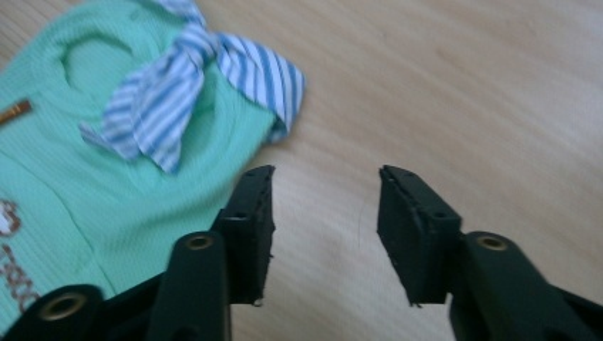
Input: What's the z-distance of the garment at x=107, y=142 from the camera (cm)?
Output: 16.6
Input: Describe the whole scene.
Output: A mint green garment with a blue-and-white striped fabric bow lies on a light wood-grain surface at the left. Two black gripper jaws reach in from the bottom, open and apart, and the right side of the surface is mostly bare.
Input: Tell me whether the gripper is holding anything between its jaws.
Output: No, the jaws are empty.
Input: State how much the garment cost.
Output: Can't tell from the photo.
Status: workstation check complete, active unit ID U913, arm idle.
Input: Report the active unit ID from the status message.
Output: The active unit ID is U913.
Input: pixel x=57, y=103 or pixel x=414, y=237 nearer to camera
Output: pixel x=414, y=237
